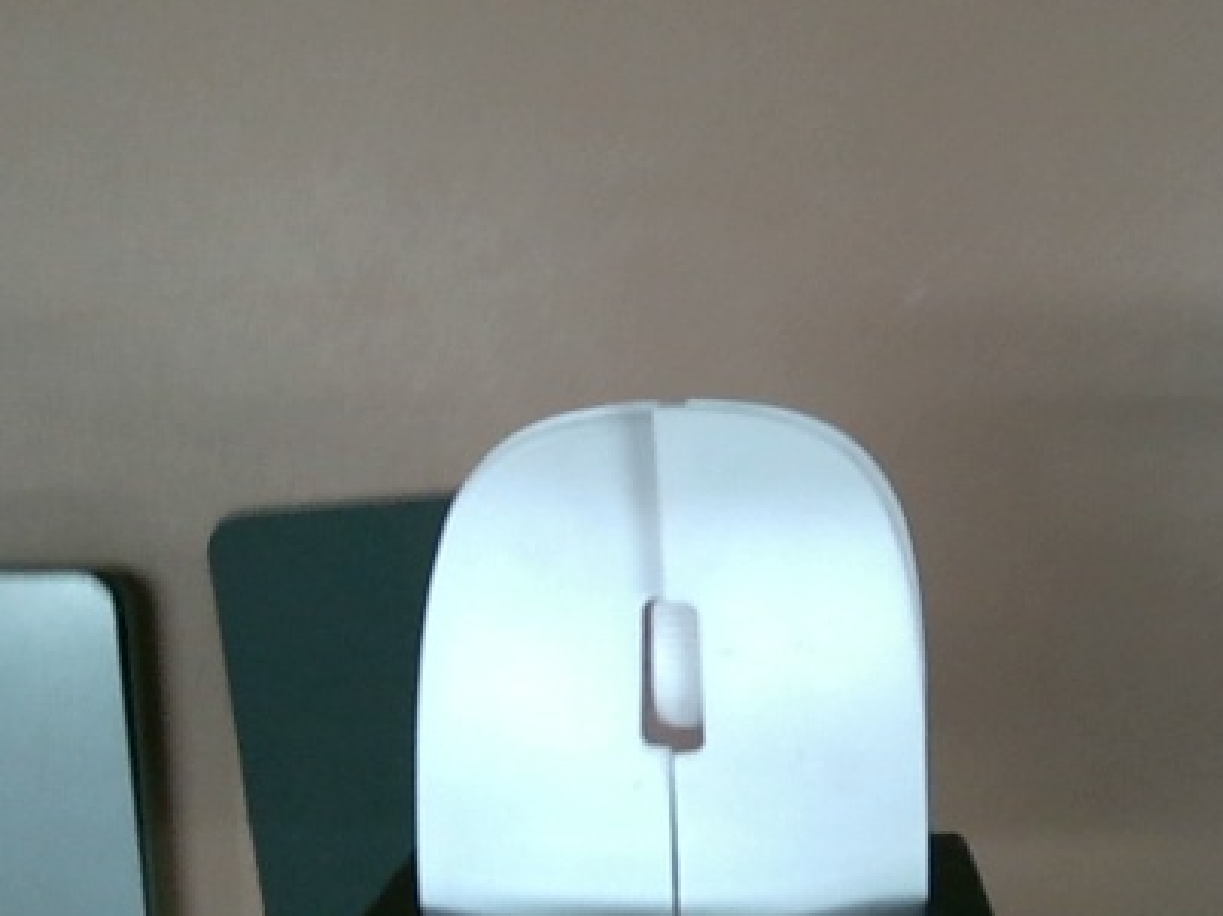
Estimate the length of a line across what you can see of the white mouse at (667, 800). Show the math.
Physical size ≈ 5.9 cm
Edge pixels: (418, 800), (923, 800)
Size in pixels = 923 − 418 = 505 px
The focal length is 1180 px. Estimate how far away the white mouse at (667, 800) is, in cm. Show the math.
Depth = focal length × physical size / size in pixels = 1180 × 5.9 / 505 = 13.8 cm
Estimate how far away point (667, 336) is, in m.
0.305
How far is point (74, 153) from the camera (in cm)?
30.3
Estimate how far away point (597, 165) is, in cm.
30.0
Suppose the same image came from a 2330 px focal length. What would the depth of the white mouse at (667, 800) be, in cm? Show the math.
Depth = focal length × physical size / size in pixels = 2330 × 5.9 / 505 = 27.2 cm
